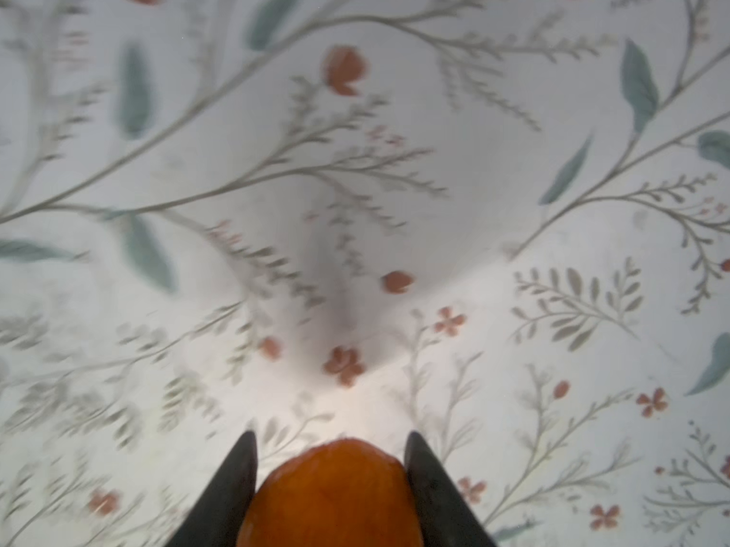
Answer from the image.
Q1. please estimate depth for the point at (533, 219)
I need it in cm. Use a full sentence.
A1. The z-distance from the camera to the point at (533, 219) is 12.9 cm.

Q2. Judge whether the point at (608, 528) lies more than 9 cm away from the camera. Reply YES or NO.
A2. YES

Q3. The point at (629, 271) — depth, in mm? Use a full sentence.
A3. From where the picture was taken, the point at (629, 271) is about 136 mm away.

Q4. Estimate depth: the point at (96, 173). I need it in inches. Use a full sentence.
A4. In this image, the depth of the point at (96, 173) is roughly 4.4 in.

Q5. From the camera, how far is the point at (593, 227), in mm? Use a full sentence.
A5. The point at (593, 227) is at a depth of 131 mm.

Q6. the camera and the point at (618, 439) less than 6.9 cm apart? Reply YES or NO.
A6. NO

